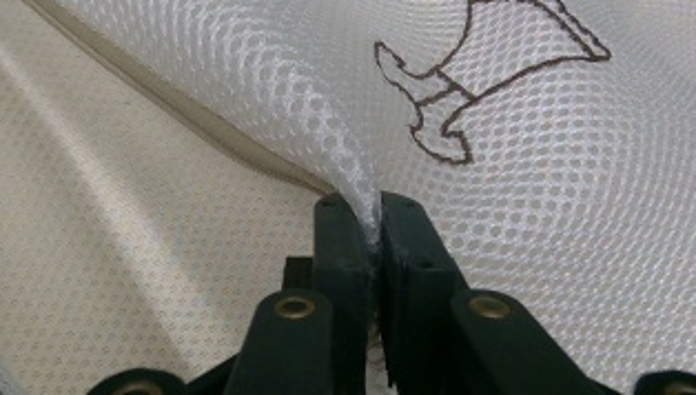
The difference in camera distance, the point at <677, 160> minus the point at <291, 311>, is 10.5 centimetres.
From the camera's viewpoint, the closer of the point at <623, 165> and the point at <324, 300> is the point at <324, 300>.
For the point at <433, 109> versus the point at <185, 103>, closer to the camera is the point at <185, 103>.
Straight-line distance, the point at <324, 300> to the point at <623, 165>: 14.3 centimetres.
The point at <457, 229> is at a depth of 16.2 centimetres.
Taking depth into account, the point at <433, 109> and the point at <677, 160> are 8.7 centimetres apart.
